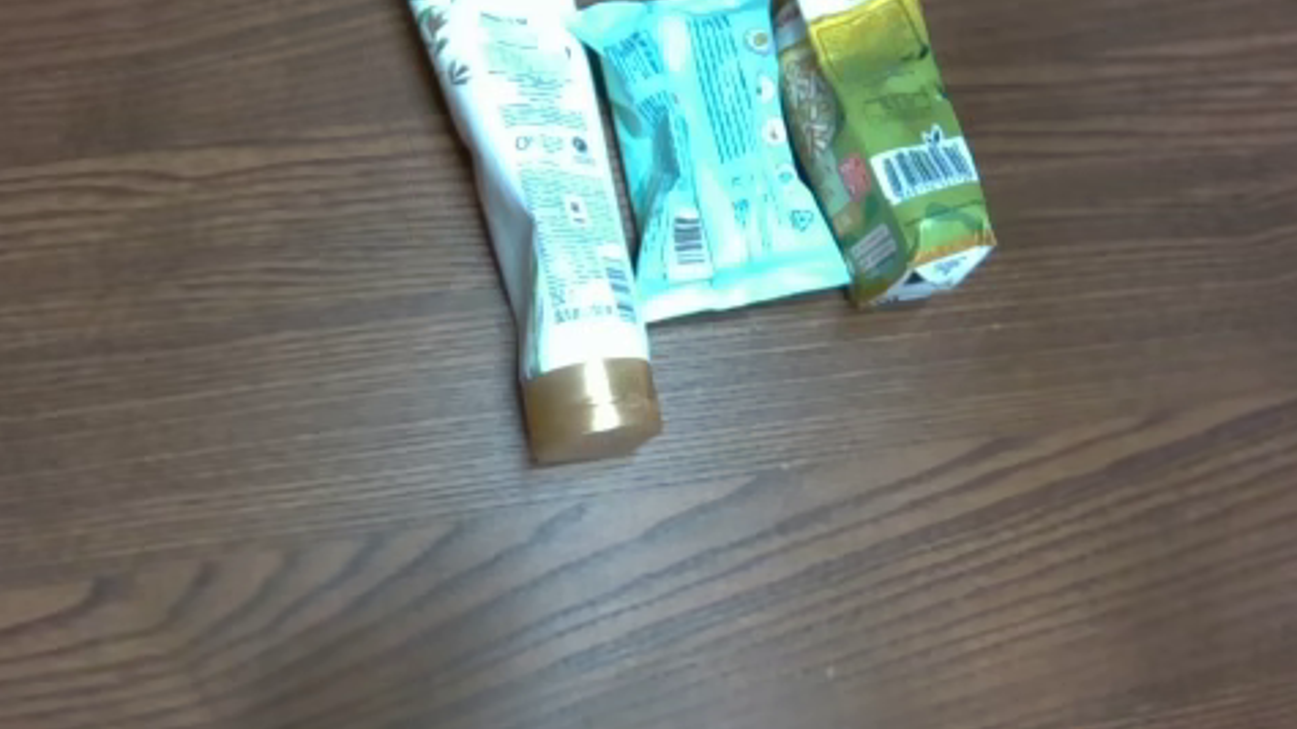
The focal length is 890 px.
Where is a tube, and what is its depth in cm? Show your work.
Position in the image: (506, 53)
Edge pixels: (489, 226), (616, 191)
Apparent size = sqrt((616 - 489)**2 + (226 - 191)**2) = 132 px
Actual size ~ 4.9 cm
Depth = focal length * actual size / apparent size = 890 * 4.9 / 132 = 33.0 cm
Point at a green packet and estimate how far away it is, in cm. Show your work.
Position in the image: (883, 146)
Edge pixels: (803, 161), (952, 109)
Apparent size = sqrt((952 - 803)**2 + (161 - 109)**2) = 158 px
Actual size ~ 5.5 cm
Depth = focal length * actual size / apparent size = 890 * 5.5 / 158 = 31.0 cm
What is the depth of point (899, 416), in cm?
36.5
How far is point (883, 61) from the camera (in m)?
0.327
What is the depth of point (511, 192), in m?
0.316
